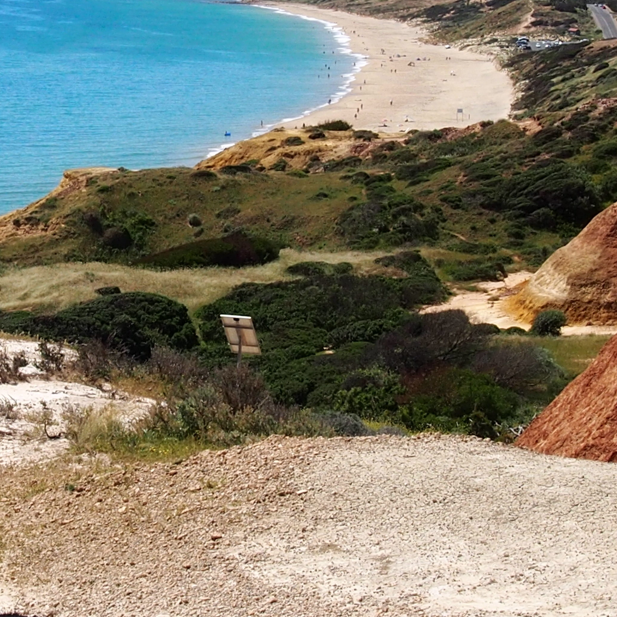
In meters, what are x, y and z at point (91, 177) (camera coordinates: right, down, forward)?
(-8.37, -5.05, 44.45)

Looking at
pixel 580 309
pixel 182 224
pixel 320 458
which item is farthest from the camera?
pixel 182 224

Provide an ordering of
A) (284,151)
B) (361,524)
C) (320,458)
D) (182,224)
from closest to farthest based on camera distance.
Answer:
(361,524) < (320,458) < (182,224) < (284,151)

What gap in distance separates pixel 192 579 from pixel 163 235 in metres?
33.2

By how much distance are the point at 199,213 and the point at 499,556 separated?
113 ft

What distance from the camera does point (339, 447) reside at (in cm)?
998

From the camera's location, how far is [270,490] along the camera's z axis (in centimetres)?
875

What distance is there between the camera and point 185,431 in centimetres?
1073

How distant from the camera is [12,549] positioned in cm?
773

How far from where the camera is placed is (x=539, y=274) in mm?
24012

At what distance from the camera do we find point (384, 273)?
2980 cm

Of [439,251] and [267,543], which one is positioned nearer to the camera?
[267,543]

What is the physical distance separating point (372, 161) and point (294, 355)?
104ft

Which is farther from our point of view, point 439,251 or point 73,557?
point 439,251

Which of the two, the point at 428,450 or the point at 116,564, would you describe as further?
the point at 428,450

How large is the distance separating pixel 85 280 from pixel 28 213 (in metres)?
14.1

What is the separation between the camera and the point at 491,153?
154ft

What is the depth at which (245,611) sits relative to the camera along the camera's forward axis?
6.55m

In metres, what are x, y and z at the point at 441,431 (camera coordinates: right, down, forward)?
(1.40, 1.30, 12.44)

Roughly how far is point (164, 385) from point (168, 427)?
316 centimetres

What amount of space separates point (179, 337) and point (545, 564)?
1490cm

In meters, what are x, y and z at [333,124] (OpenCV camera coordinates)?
(1.30, -9.67, 61.37)

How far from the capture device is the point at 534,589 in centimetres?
693
